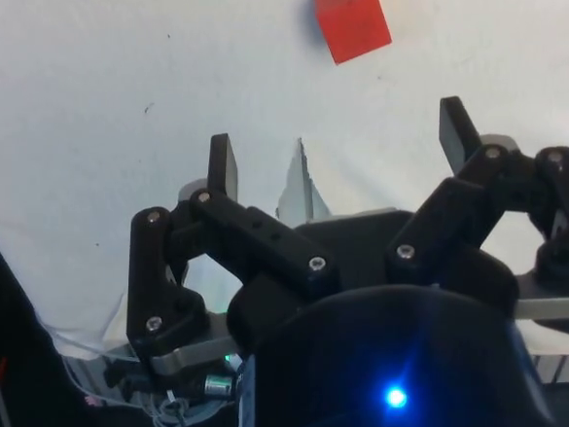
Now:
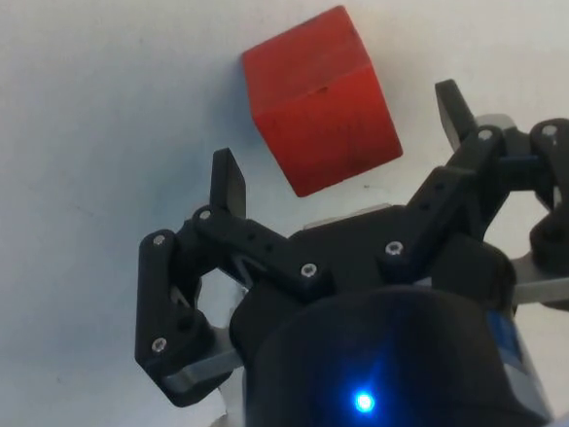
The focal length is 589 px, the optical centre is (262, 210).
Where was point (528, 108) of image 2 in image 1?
[475, 34]
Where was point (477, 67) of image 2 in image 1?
[442, 6]
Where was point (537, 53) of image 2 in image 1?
[477, 0]
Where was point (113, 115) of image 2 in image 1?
[242, 20]
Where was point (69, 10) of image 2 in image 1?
out of view
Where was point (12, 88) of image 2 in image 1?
[194, 0]
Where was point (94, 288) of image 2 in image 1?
[214, 135]
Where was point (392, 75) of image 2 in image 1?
[394, 7]
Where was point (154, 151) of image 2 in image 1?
[260, 44]
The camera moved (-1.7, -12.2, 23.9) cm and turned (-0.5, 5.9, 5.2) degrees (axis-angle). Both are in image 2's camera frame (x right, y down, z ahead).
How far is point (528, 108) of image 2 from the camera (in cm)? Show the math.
Match in image 1: (475, 34)
Lens distortion: small
Without the rotation = (475, 34) rotated by (0.5, -5.9, -5.2) degrees = (393, 18)
Parallax in x = 393 - 528 = -135 px
Pixels from centre = 393 - 262 = 131 px
Depth = (focal length * move right - pixels from centre * move ahead) / parallax = (589 * (-1.7) - 131 * 23.9) / (-135) = (-1001.3 - 3130.9) / (-135) = -4132.2 / (-135) = 30.6 cm
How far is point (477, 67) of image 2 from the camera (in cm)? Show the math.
Match in image 1: (442, 6)
Lens distortion: small
Without the rotation = (442, 6) rotated by (0.5, -5.9, -5.2) degrees = (359, -7)
Parallax in x = 359 - 477 = -118 px
Pixels from centre = 359 - 262 = 97 px
Depth = (focal length * move right - pixels from centre * move ahead) / parallax = (589 * (-1.7) - 97 * 23.9) / (-118) = (-1001.3 - 2318.3) / (-118) = -3319.6 / (-118) = 28.1 cm
